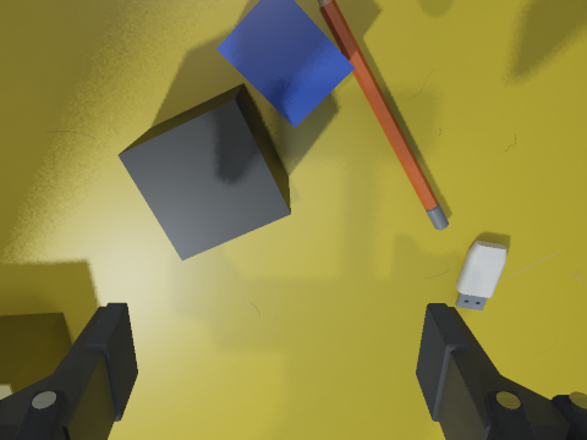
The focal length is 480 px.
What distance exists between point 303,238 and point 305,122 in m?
0.06

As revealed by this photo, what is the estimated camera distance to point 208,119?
170mm

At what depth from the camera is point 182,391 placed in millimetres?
276

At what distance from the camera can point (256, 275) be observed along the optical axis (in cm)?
24.8

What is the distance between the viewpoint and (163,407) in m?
0.28

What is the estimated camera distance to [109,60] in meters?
0.21

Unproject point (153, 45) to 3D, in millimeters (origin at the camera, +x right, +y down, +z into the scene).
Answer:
(-60, -74, 204)

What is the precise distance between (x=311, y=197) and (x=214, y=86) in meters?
0.07

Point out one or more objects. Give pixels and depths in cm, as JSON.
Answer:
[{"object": "block", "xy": [210, 172], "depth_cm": 17.7}, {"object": "plug", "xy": [479, 274], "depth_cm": 24.2}, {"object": "pencil", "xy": [383, 111], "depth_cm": 21.1}]

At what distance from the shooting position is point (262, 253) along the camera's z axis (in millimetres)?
244

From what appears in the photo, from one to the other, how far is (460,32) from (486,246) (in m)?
0.10

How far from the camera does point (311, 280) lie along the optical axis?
25.0 centimetres

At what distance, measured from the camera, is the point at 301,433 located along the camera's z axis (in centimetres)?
29.0

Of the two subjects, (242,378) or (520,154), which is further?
(242,378)

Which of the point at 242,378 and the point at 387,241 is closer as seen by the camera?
the point at 387,241

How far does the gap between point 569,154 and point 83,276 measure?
0.24 m

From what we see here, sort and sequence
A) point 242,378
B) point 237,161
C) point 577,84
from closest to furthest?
point 237,161
point 577,84
point 242,378

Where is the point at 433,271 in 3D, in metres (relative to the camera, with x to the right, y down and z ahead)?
(0.072, 0.027, 0.250)
